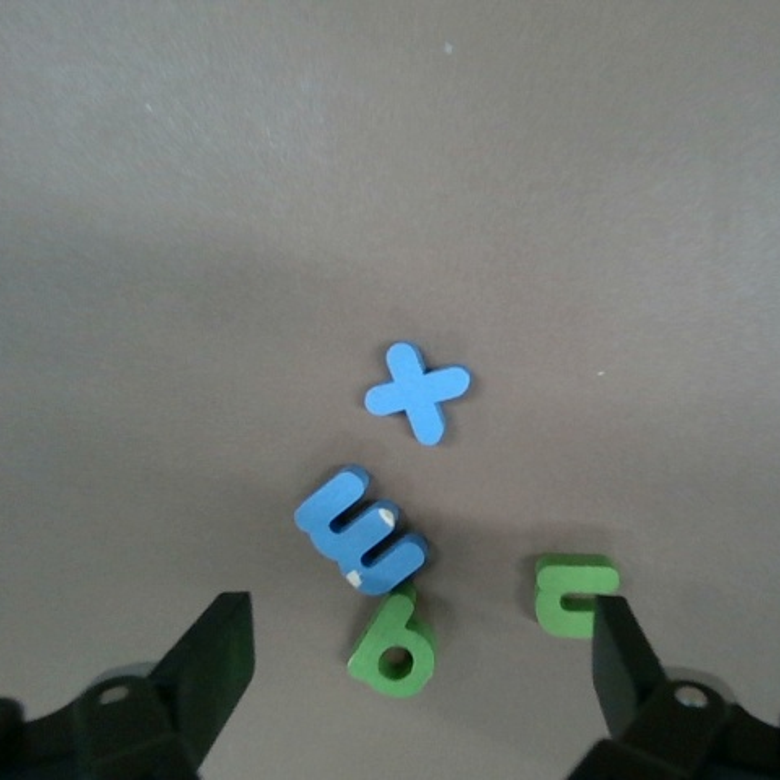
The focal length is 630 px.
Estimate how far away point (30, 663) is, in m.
0.204
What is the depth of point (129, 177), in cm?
17.6
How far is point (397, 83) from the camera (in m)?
0.170
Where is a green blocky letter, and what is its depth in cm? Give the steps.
Location: (394, 657)
Edge pixels: (371, 623), (434, 663)
Span in pixels = √((434 - 371)² + (663 - 623)²) = 75 px
True span ≈ 2.3 cm
Depth = focal length × true span / span in pixels = 630 × 2.3 / 75 = 19.3 cm
